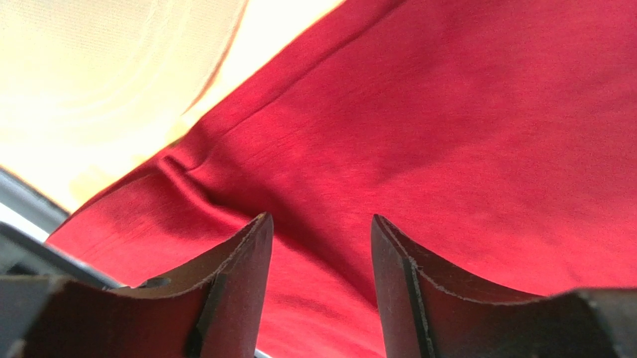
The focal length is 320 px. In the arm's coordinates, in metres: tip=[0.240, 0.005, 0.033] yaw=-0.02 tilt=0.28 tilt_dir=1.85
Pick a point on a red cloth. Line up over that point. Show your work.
Red cloth: pixel (436, 115)
Spot straight below the gripper: (326, 186)
Gap right in the image ≈ 0.048 m
Gap up in the image ≈ 0.044 m
Image right, in the arm's axes = (cos(yaw), sin(yaw)) = (cos(-0.02), sin(-0.02)) = (1.000, -0.020)
Image up, in the arm's axes = (-sin(yaw), cos(yaw)) = (0.020, 1.000)
Move = gap right × image right + gap up × image up = 0.048 × (1.000, -0.020) + 0.044 × (0.020, 1.000) = (0.049, 0.043) m
Goal = tip + move = (0.240, 0.005) + (0.049, 0.043) = (0.289, 0.048) m
Length of the move = √(0.049² + 0.043²) = 0.065 m
Lined up to begin with (within 0.02 m)? 0.065 ≥ 0.02, so no
